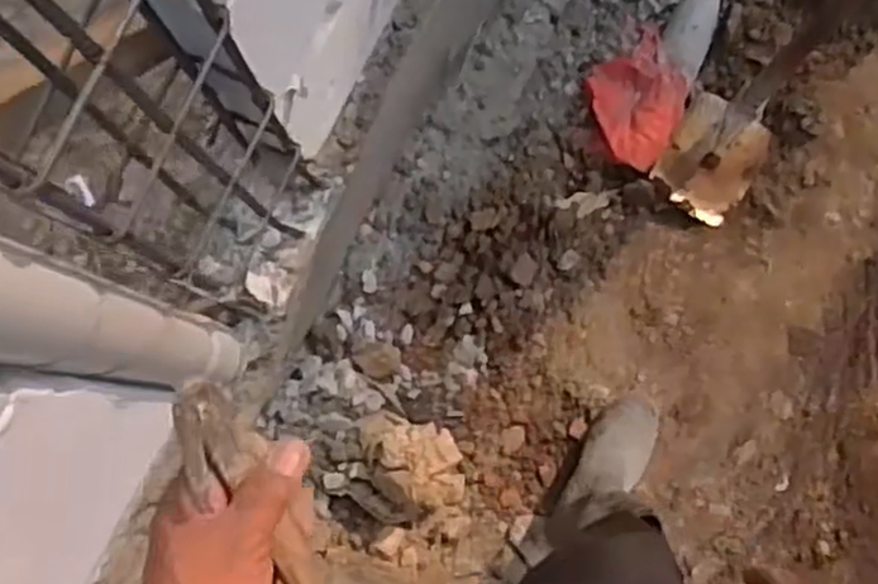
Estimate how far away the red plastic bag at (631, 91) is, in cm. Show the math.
Opposite edges: (595, 64), (656, 163)
Real size ≈ 20.5 cm
Size in pixels = √((656 − 595)² + (163 − 64)²) = 116 px
Focal length ≈ 860 px
Distance from the camera = focal length × real size ÷ size in pixels = 860 × 20.5 ÷ 116 = 152.0 cm
